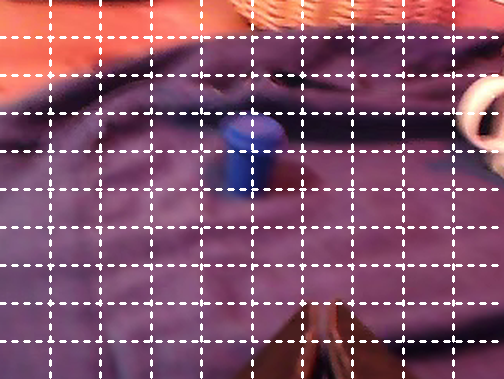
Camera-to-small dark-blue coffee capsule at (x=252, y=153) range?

15.4 inches.

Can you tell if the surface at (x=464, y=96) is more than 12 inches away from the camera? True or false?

True.

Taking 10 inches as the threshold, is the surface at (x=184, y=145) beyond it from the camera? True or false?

True.

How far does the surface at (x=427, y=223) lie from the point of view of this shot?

16.1 inches.

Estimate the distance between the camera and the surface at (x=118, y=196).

15.3 inches.

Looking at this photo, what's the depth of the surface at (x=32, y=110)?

16.8 inches.

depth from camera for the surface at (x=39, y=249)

13.7 inches.

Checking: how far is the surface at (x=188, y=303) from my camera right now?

12.9 inches.

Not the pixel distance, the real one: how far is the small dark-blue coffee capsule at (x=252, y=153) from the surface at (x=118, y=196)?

3.0 inches.

